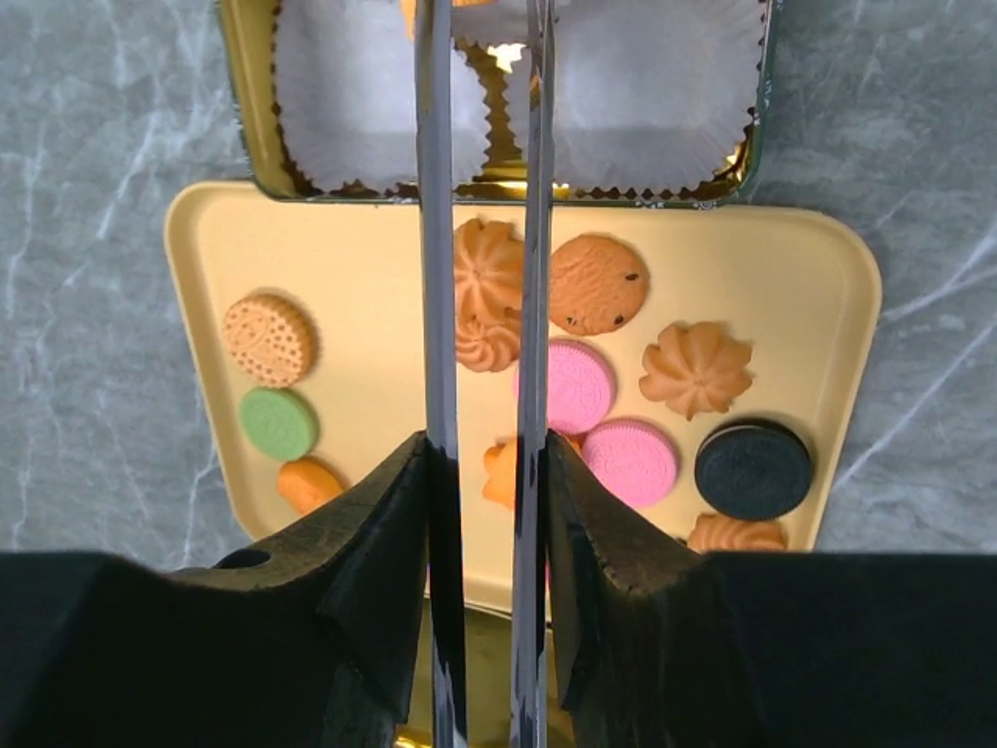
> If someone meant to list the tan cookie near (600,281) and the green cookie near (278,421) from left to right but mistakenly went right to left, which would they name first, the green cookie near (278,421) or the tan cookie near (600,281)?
the tan cookie
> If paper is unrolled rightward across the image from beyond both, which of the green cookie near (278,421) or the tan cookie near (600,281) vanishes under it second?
the tan cookie
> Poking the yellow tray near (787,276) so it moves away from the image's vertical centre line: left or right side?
left
